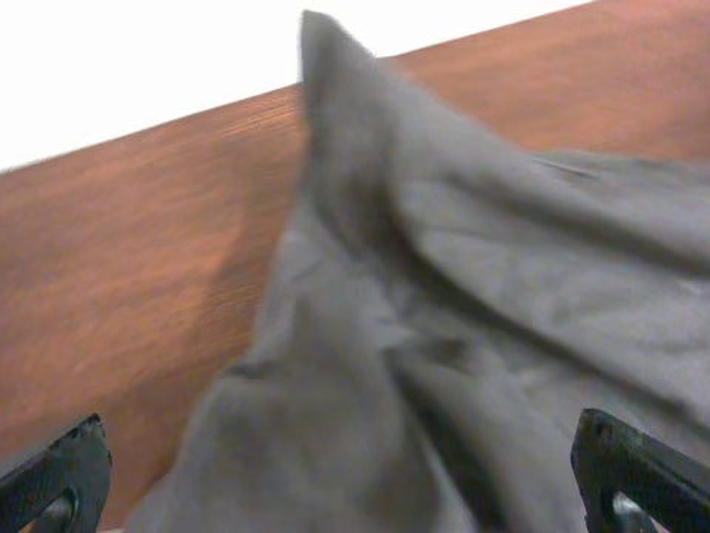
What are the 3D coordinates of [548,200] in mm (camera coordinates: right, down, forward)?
(89, -30, 223)

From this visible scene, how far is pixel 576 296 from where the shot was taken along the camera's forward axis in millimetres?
211

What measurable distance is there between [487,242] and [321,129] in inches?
4.03

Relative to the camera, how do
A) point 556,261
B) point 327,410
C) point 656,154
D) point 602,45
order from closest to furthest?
point 327,410 → point 556,261 → point 656,154 → point 602,45

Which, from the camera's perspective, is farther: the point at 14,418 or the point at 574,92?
the point at 574,92

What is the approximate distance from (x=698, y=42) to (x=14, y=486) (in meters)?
0.363

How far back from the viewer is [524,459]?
0.176 m

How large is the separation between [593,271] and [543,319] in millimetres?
34

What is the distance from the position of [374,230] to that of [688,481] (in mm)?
172

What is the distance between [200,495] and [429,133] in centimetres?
18.7

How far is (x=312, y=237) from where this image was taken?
0.232 m

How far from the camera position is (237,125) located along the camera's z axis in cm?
27.3

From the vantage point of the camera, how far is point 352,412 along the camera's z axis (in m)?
0.190

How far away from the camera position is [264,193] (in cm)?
24.9

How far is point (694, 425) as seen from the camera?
0.183 meters

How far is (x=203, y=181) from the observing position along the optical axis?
0.255 m

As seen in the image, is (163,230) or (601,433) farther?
(163,230)

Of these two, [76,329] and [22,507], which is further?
[76,329]

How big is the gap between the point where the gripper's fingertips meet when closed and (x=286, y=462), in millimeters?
101

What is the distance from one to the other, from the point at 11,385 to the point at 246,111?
0.598 feet

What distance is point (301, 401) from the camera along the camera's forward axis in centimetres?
19.3

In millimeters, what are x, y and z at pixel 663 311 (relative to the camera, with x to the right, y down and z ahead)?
(131, 19, 205)

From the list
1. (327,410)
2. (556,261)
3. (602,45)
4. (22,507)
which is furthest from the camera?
(602,45)

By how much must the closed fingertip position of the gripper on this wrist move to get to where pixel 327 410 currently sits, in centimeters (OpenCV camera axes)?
(-0.8, 2.3, 9.6)

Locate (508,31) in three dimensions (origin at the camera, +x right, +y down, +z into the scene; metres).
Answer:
(0.093, -0.143, 0.293)

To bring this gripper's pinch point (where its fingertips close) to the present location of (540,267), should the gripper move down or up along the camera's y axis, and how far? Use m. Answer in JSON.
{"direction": "up", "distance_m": 0.034}

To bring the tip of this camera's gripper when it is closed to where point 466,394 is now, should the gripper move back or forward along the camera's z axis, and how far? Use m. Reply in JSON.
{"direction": "forward", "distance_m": 0.093}
